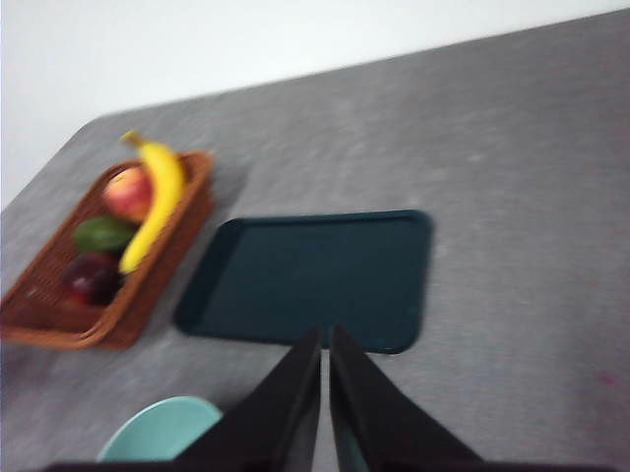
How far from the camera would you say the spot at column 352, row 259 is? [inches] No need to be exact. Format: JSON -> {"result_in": 18}
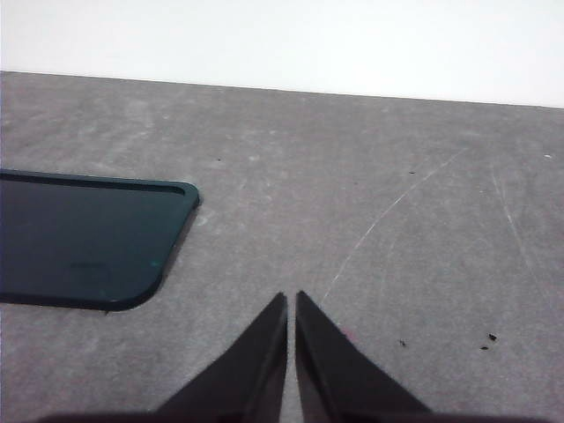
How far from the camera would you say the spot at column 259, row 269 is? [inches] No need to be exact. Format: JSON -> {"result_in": 12}
